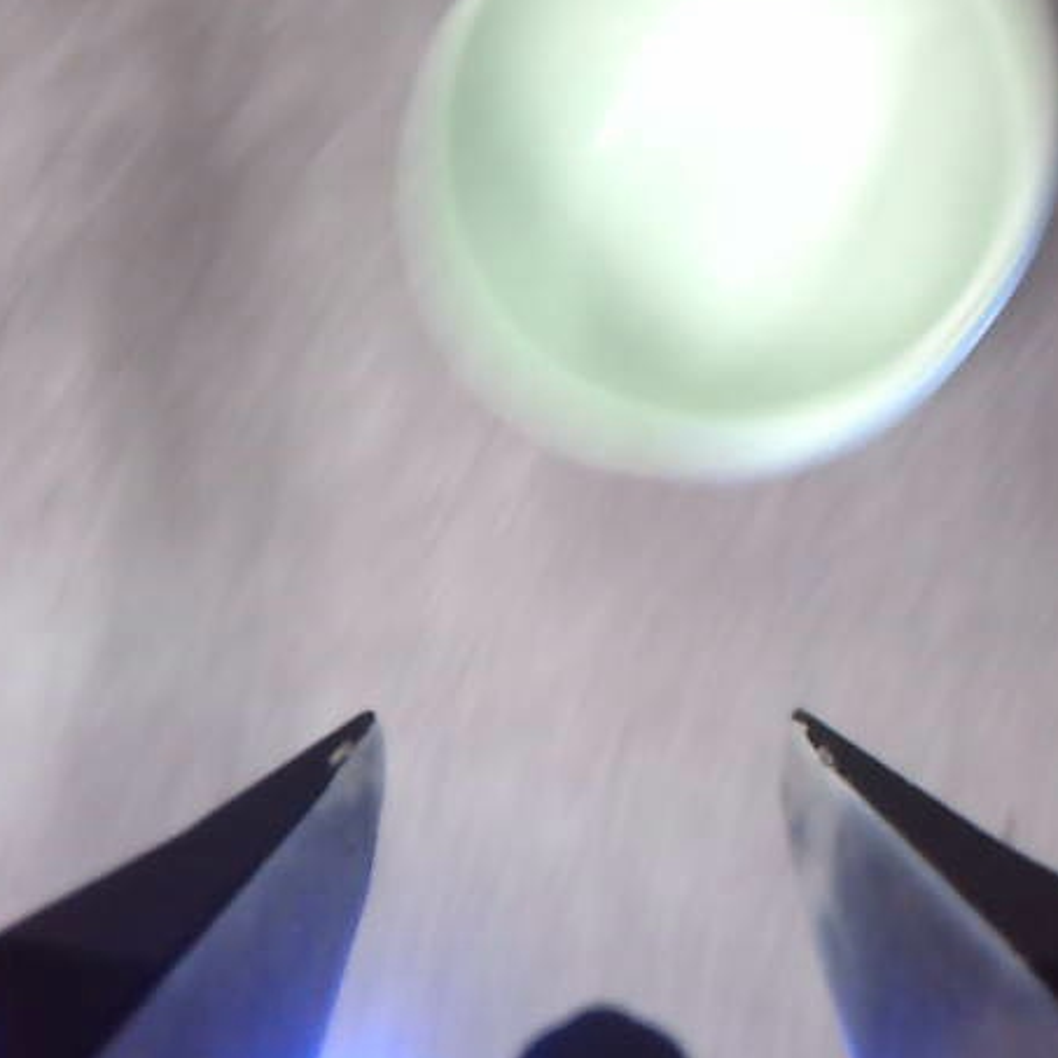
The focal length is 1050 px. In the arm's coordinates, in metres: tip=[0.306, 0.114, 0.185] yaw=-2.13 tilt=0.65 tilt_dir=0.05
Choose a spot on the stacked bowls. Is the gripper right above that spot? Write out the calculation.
Stacked bowls: pixel (732, 204)
Where the gripper would land: (831, 719)
Gap right in the picture: about -0.022 m
Gap up in the picture: about 0.148 m
Picture right, in the arm's axes = (cos(yaw), sin(yaw)) = (cos(-2.13), sin(-2.13)) = (-0.531, -0.848)
Picture up, in the arm's axes = (-sin(yaw), cos(yaw)) = (0.848, -0.531)
Move = gap right * picture right + gap up * picture up = -0.022 * (-0.531, -0.848) + 0.148 * (0.848, -0.531) = (0.137, -0.060) m
Goal = tip + move = (0.306, 0.114) + (0.137, -0.060) = (0.443, 0.054) m
Length of the move = sqrt(0.137^2 + (-0.060)^2) = 0.150 m
Lined up (within 0.02 m)? 0.150 >= 0.02, so no
